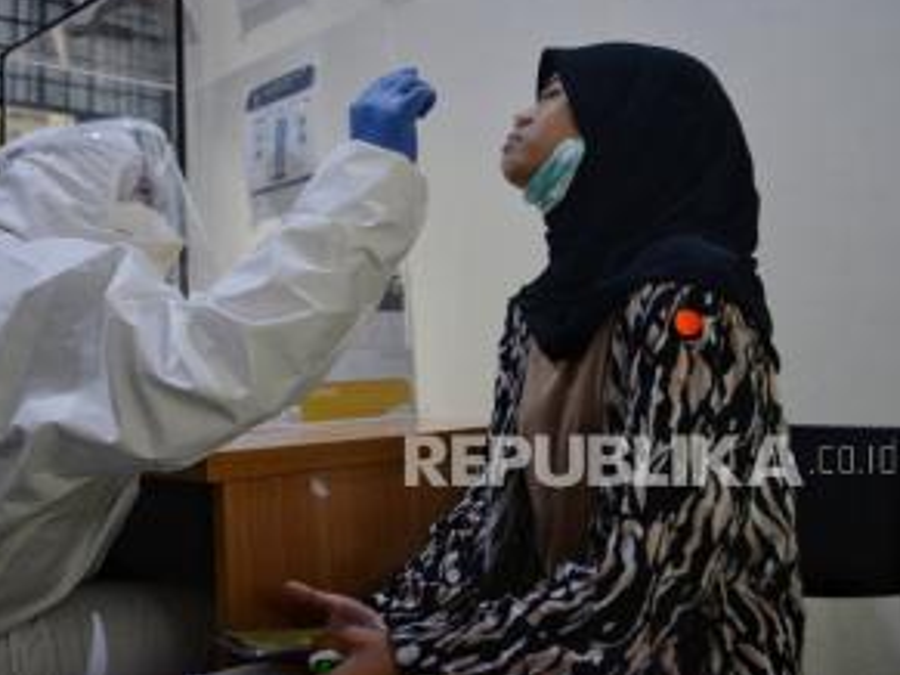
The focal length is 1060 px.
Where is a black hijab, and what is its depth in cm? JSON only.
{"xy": [644, 193], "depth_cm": 122.8}
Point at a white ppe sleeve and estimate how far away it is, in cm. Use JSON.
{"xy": [261, 314], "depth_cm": 129.6}
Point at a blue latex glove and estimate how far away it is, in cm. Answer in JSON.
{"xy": [391, 113], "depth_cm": 142.1}
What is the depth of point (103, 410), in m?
1.229
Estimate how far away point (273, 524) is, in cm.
141.3
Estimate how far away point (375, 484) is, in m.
1.548
